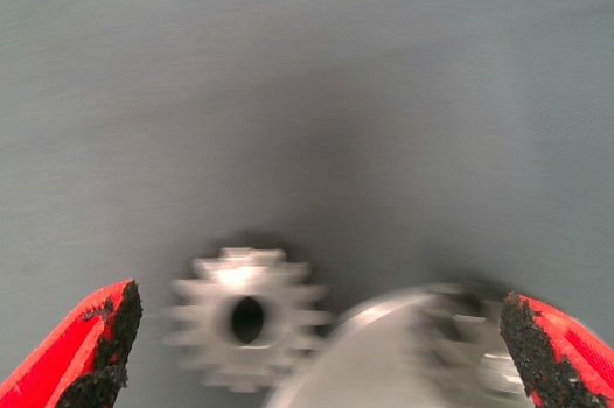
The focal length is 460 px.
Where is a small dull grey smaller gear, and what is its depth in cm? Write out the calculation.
Location: (265, 303)
Edge pixels: (171, 308), (312, 328)
Apparent size = √((312 − 171)² + (328 − 308)²) = 142 px
Real size ≈ 4.8 cm
Depth = focal length × real size / apparent size = 460 × 4.8 / 142 = 15.5 cm
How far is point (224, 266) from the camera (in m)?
0.14
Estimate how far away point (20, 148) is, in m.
0.15
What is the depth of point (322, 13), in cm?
14.9
